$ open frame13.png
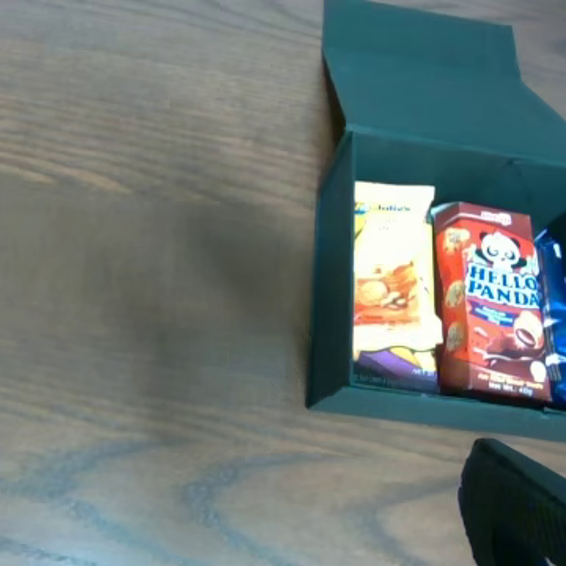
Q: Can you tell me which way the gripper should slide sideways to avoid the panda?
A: Left
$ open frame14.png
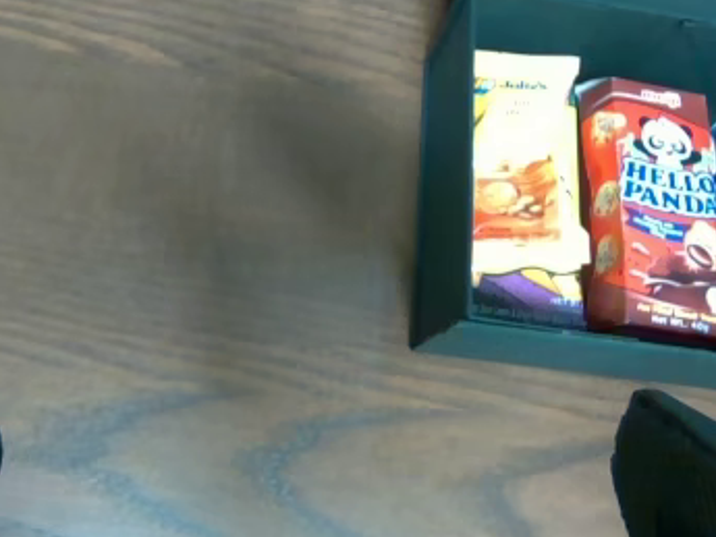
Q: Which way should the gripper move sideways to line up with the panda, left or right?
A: Right
